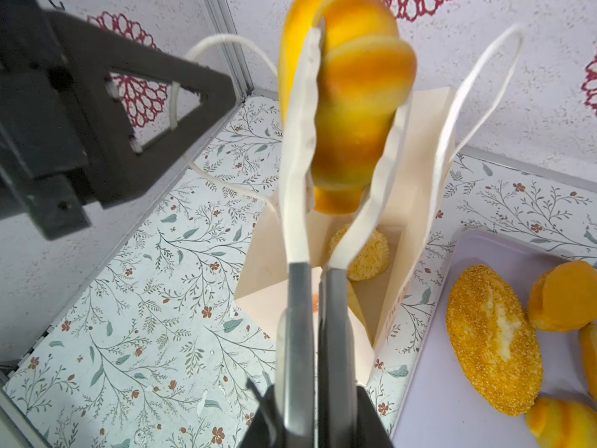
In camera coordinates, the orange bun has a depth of 341mm.
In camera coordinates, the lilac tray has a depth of 338mm.
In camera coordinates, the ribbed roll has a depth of 286mm.
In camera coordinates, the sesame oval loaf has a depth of 327mm.
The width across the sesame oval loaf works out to 94mm.
